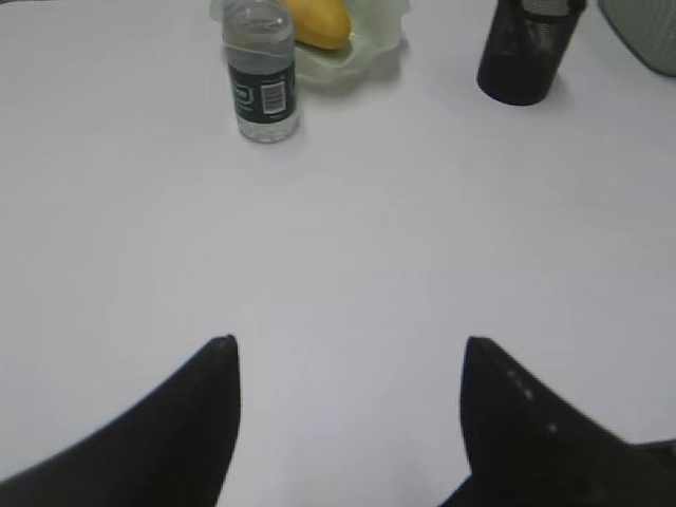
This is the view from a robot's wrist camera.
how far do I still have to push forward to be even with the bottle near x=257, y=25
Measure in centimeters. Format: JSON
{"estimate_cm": 32.3}
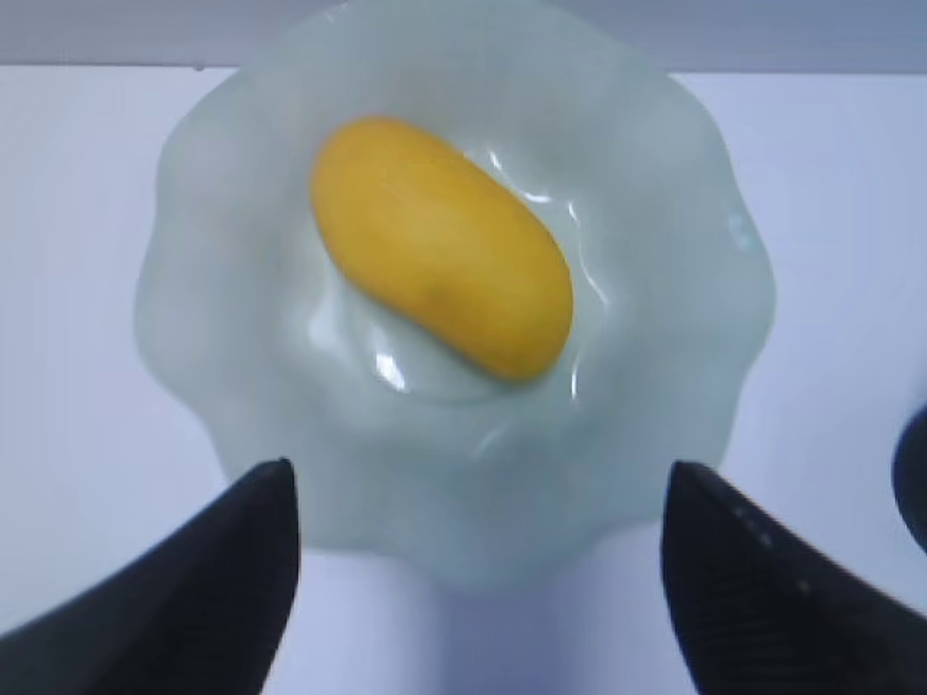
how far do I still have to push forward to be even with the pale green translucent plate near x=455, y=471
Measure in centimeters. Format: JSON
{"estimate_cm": 12.6}
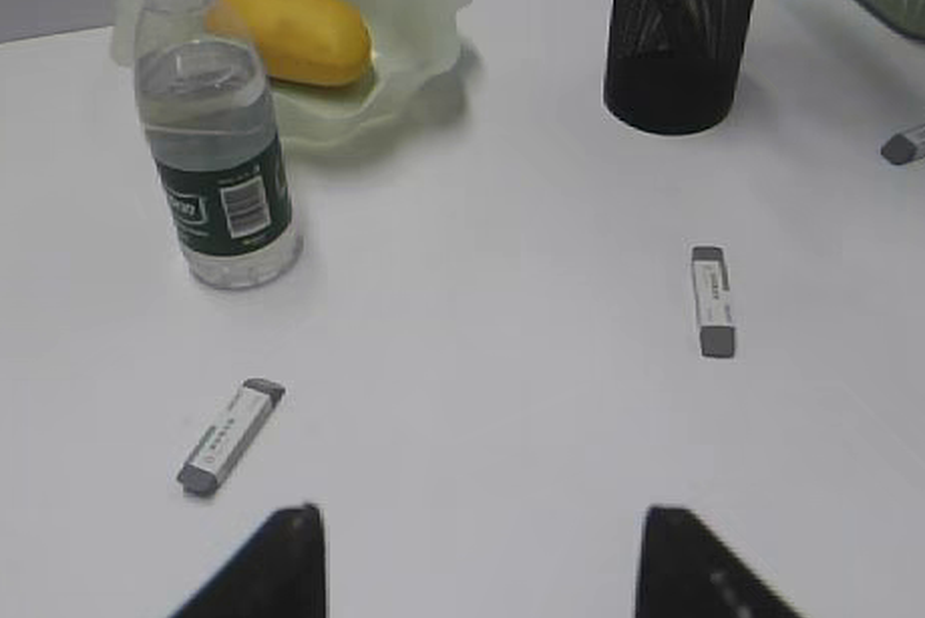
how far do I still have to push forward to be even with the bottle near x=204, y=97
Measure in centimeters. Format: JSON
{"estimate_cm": 33.1}
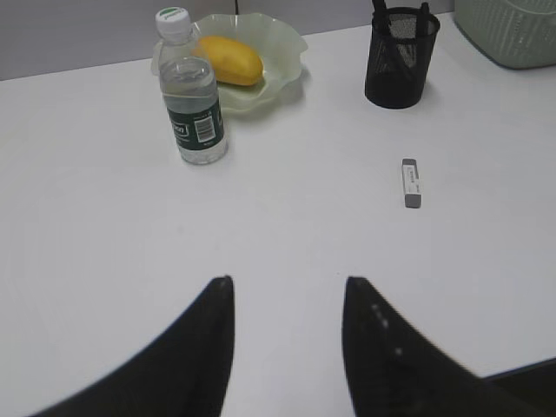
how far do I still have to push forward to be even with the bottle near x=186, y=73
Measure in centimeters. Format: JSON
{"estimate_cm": 33.0}
